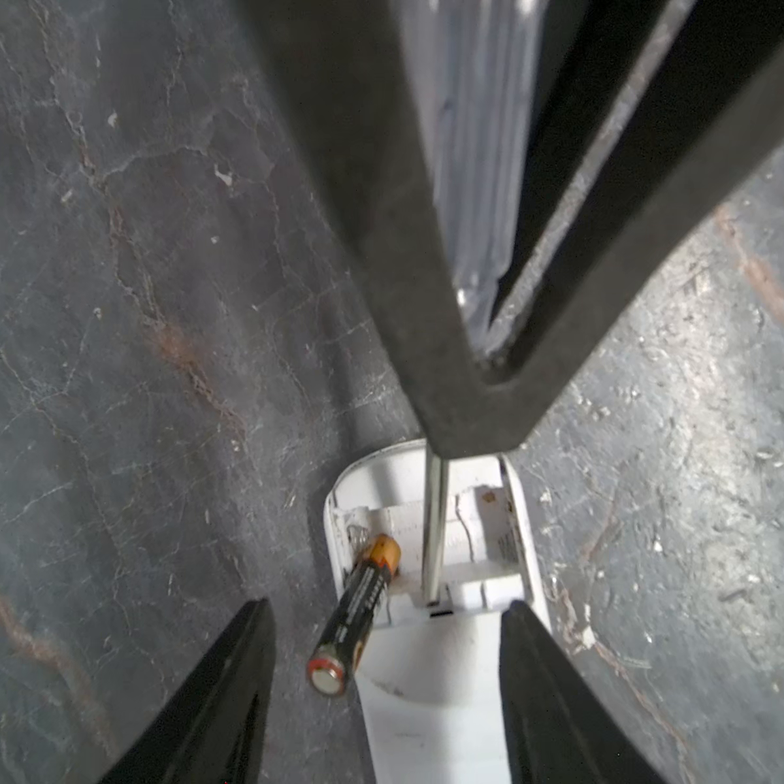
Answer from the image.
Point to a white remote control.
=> (431, 678)
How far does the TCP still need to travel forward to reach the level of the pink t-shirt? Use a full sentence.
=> The camera can't see the pink t-shirt from here.
